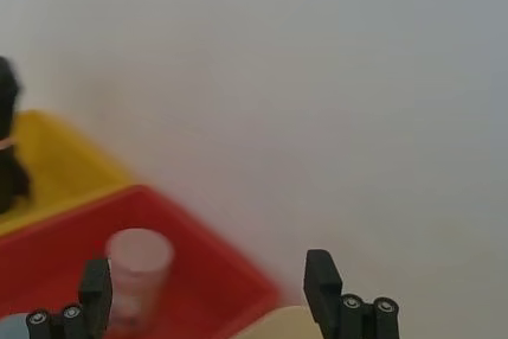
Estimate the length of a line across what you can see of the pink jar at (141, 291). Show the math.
True span ≈ 8.4 cm
Edge pixels: (140, 228), (142, 331)
Span in pixels = √((142 - 140)² + (331 - 228)²) = 103 px
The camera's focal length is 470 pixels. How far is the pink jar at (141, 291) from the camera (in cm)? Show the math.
Distance = focal length · true span / span in pixels = 470 · 8.4 / 103 = 38.3 cm
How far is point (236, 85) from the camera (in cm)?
37.6
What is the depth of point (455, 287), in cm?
30.6
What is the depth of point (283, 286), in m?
0.399
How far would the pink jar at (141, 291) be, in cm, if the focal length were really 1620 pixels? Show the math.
Distance = focal length · true span / span in pixels = 1620 · 8.4 / 103 = 132.1 cm
